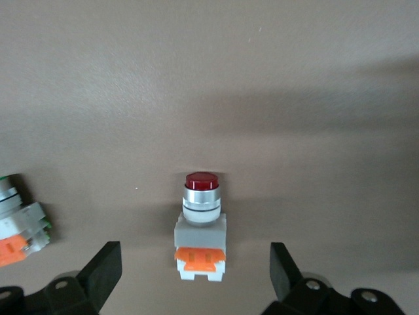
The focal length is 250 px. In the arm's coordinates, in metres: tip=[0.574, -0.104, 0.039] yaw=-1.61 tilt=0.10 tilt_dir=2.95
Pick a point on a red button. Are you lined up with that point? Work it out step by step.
Red button: pixel (201, 226)
Spot straight below the gripper: (197, 242)
Gap right in the image: about 0.004 m
Gap up in the image: about 0.010 m
Image right, in the arm's axes = (cos(yaw), sin(yaw)) = (cos(-1.61), sin(-1.61)) = (-0.039, -0.999)
Image up, in the arm's axes = (-sin(yaw), cos(yaw)) = (0.999, -0.039)
Move = gap right * image right + gap up * image up = 0.004 * (-0.039, -0.999) + 0.010 * (0.999, -0.039) = (0.010, -0.004) m
Target = tip + move = (0.574, -0.104) + (0.010, -0.004) = (0.584, -0.108) m
Length of the move = sqrt(0.010^2 + (-0.004)^2) = 0.011 m
Lined up (within 0.02 m)? 0.011 < 0.02, so yes
